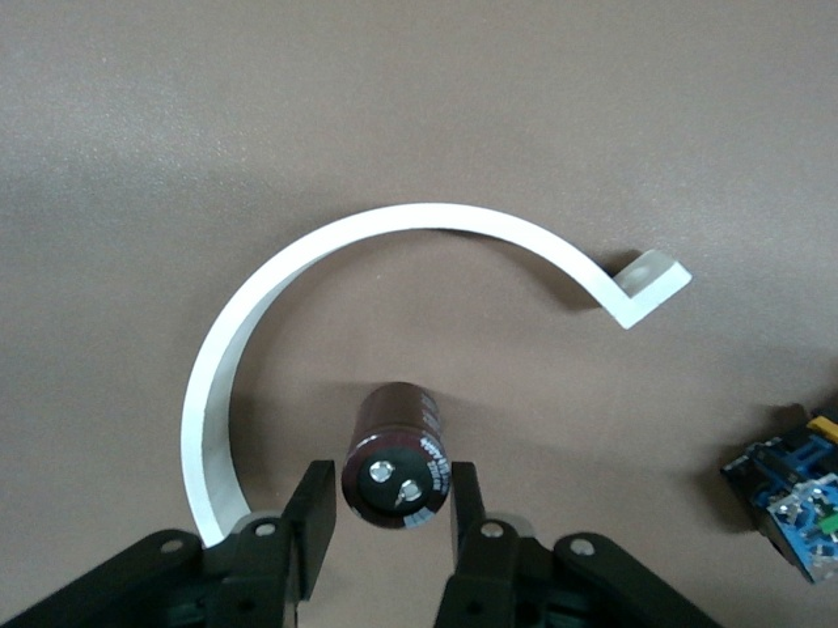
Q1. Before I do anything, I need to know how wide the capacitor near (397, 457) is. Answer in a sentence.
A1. A gripper closing on the capacitor near (397, 457) needs an opening of about 1.1 inches.

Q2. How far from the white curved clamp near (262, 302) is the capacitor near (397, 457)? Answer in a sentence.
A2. Measured in 3D, the distance from the capacitor near (397, 457) to the white curved clamp near (262, 302) is 2.5 inches.

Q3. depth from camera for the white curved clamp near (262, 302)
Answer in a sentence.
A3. The picture puts the white curved clamp near (262, 302) at a depth of 6.2 inches.

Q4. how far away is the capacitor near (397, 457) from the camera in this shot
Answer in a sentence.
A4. The distance between the lens and the capacitor near (397, 457) is 5.5 inches.

